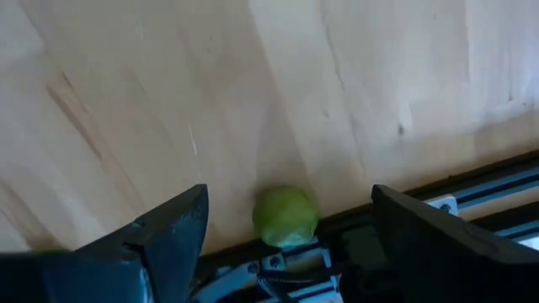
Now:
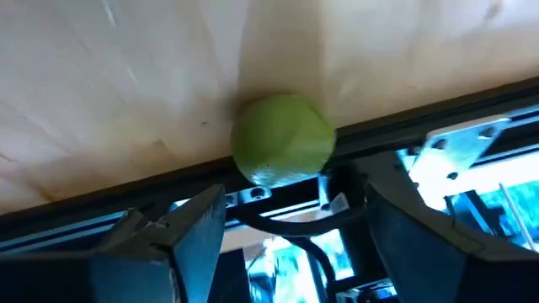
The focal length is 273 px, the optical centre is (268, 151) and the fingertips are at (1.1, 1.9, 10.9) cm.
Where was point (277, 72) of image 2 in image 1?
[279, 175]
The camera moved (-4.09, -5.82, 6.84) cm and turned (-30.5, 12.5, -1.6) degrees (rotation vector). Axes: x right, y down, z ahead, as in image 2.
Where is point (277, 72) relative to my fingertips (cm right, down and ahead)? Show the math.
In image 1: (279, 175)
Lens distortion: small
Without the rotation = (279, 175) rotated by (30.5, -12.5, 1.6) degrees = (217, 19)
Disparity in x = 217 - 277 = -60 px
Pixels from centre = 217 - 268 = -51 px
Depth = (focal length * move right - pixels from centre * move ahead) / disparity = (273 * (-4.09) - (-51) * 6.84) / (-60) = (-1116.57 - (-348.84)) / (-60) = -767.73 / (-60) = 12.8 cm
Right of the camera = (x - centre x) * depth / focal length = (277 - 268) * 12.8 / 273 = 0.4 cm
Down from the camera = (y - centre y) * depth / focal length = (72 - 151) * 12.8 / 273 = -3.7 cm
Offset = (right, down, depth) - fingertips = (0.4, -3.7, 12.8) - (1.1, 1.9, 10.9) = (-0.7, -5.6, 1.9) cm
Between the fingers? no
